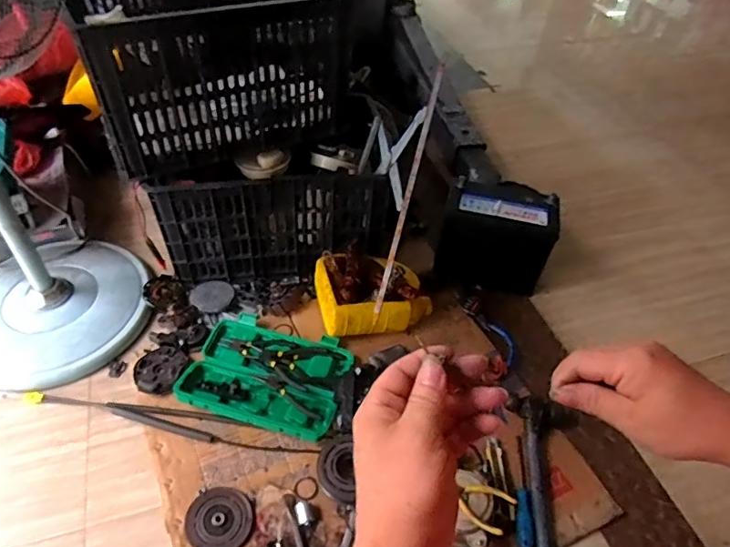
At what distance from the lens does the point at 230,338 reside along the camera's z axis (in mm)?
1040

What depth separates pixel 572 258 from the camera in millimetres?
1319

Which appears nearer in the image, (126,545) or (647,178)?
(126,545)

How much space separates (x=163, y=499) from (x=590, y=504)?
2.354ft

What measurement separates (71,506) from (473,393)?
0.801m

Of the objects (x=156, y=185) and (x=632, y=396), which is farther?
(x=156, y=185)

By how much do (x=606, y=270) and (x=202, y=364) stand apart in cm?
99.6

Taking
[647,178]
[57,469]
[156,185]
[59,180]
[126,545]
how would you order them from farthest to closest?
[647,178], [59,180], [156,185], [57,469], [126,545]

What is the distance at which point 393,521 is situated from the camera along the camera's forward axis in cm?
28.5

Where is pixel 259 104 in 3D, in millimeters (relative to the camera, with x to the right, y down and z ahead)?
(-209, -332, 1013)

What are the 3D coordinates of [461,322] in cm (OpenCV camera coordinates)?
(21.0, 10.8, 113.3)

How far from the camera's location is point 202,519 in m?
0.806

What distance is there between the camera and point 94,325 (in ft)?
3.478

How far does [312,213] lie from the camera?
3.588ft

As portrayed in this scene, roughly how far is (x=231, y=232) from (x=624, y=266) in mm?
982

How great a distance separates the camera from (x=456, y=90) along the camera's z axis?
1764mm

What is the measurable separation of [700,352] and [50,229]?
1518 mm

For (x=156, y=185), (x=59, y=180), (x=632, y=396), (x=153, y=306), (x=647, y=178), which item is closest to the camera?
(x=632, y=396)

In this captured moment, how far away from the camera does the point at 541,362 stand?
1084 mm

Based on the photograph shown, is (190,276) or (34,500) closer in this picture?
(34,500)

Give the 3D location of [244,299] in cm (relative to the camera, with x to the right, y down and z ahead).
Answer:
(-26.7, 5.9, 112.7)

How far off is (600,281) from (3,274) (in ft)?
4.610

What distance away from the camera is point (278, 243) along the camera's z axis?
1134mm
